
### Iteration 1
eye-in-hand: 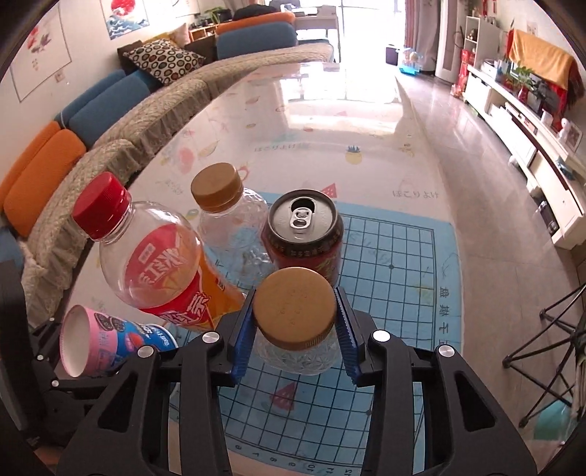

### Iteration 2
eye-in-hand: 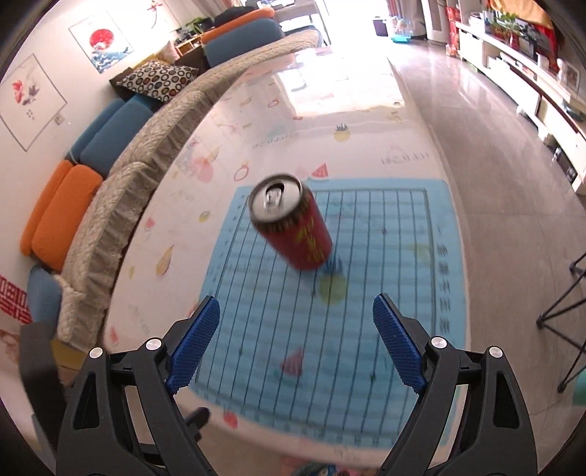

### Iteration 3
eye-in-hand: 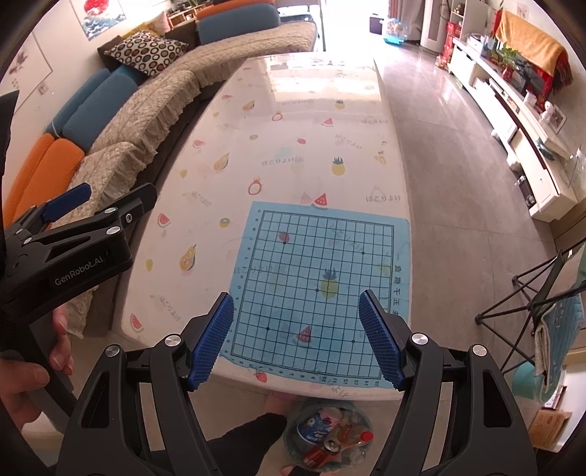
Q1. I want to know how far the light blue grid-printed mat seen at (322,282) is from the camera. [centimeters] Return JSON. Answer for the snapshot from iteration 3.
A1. {"value_cm": 42.7}

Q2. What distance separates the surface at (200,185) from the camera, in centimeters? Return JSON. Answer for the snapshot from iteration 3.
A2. {"value_cm": 56.7}

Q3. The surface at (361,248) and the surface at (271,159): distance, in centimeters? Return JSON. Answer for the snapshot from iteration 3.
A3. {"value_cm": 32.9}

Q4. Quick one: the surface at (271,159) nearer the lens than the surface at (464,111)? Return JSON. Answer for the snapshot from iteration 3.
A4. {"value": true}

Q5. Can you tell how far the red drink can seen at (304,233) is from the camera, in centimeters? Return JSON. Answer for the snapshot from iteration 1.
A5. {"value_cm": 16.5}

